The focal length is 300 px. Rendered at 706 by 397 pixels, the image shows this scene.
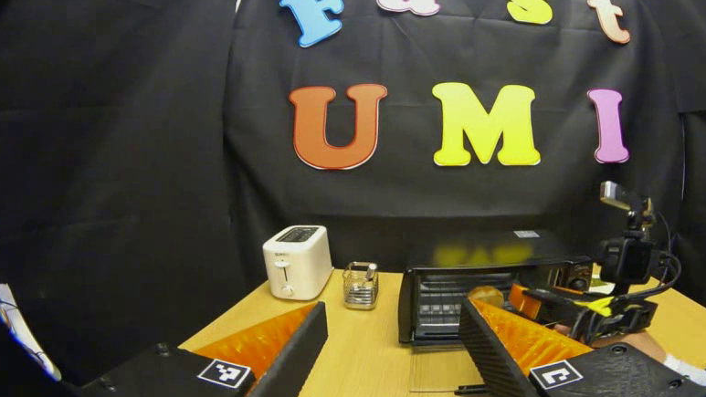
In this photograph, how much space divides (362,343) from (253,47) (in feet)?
3.385

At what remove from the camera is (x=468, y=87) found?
77.1 cm

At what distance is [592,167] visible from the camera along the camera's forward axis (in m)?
0.682

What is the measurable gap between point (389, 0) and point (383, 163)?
0.655 meters

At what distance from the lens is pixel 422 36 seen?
30.70 inches

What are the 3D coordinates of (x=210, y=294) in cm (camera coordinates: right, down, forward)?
(-48.0, 36.0, 83.8)

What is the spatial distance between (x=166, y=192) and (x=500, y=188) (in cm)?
96.8

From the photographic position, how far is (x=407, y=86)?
2.678 ft

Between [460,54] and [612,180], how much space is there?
694 millimetres

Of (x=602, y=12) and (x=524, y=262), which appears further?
(x=602, y=12)

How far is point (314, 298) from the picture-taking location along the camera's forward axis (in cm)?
64.9

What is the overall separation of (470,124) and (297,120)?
0.530 meters

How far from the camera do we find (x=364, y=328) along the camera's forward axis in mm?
526

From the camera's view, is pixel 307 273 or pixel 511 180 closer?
pixel 307 273

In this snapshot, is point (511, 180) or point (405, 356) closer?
point (405, 356)

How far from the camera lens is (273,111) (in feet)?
2.881

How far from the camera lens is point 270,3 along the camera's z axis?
2.734ft

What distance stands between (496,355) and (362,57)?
0.934 m

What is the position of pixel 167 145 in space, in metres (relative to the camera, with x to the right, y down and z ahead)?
(-0.543, -0.157, 0.708)

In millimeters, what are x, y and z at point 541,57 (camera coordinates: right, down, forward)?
(605, -527, 709)

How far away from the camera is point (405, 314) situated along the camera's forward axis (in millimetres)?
430
